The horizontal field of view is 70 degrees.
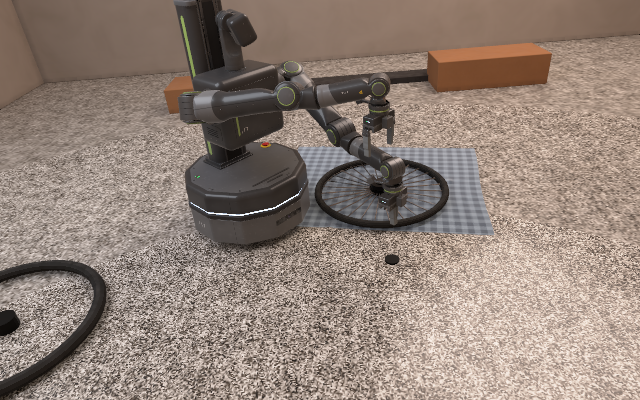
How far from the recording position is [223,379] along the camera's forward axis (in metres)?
1.335

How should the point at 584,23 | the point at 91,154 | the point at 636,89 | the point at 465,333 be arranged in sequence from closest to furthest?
the point at 465,333, the point at 91,154, the point at 636,89, the point at 584,23

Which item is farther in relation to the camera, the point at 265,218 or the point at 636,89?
the point at 636,89

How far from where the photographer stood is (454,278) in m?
1.629

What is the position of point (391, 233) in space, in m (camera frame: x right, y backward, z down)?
(0.297, -1.889, 0.139)

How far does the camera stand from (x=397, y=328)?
145.1cm

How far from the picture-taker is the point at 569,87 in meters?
3.217

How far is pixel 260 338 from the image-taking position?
4.783 ft

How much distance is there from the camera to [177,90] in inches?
128.92

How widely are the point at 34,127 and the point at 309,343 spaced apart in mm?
2978

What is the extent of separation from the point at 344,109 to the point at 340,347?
82.00 inches

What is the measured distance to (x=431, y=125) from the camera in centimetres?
282.2

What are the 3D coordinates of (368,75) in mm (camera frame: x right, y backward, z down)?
(390, -3655, -1000)

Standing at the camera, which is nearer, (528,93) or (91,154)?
(91,154)

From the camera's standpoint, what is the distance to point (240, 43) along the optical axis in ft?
5.206

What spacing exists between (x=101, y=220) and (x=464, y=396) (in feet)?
5.740

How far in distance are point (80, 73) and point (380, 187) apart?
3598 mm

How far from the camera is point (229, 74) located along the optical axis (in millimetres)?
1647

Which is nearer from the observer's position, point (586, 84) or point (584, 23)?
point (586, 84)

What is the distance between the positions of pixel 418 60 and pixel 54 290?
3.435 metres

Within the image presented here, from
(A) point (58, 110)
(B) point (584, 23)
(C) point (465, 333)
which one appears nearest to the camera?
(C) point (465, 333)

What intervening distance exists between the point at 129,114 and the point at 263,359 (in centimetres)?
265.4

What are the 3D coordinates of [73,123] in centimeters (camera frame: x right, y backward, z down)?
(-181.4, -334.9, -56.3)
